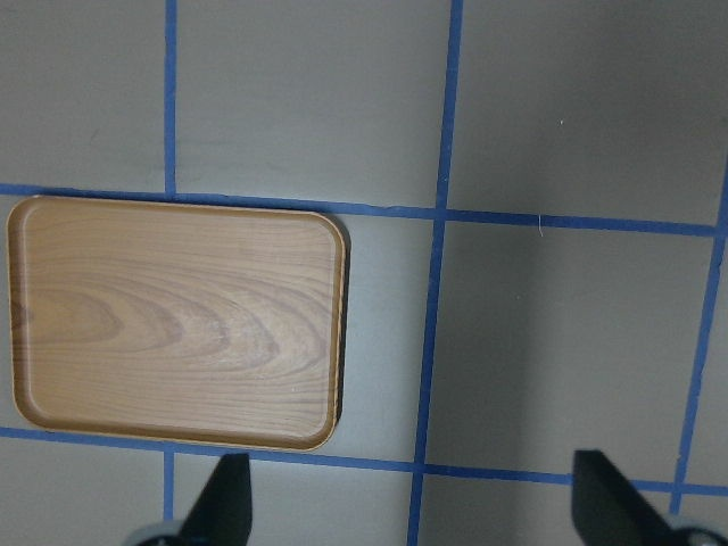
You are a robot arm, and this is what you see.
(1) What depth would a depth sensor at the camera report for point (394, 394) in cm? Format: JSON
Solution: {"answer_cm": 49.3}
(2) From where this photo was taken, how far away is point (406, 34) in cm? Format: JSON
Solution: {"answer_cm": 44.6}
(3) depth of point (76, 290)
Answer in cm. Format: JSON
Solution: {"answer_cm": 49.2}
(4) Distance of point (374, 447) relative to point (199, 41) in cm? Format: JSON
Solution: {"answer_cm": 40.1}
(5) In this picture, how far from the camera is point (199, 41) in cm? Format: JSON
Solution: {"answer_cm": 45.6}
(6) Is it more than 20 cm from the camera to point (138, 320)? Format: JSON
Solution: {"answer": true}
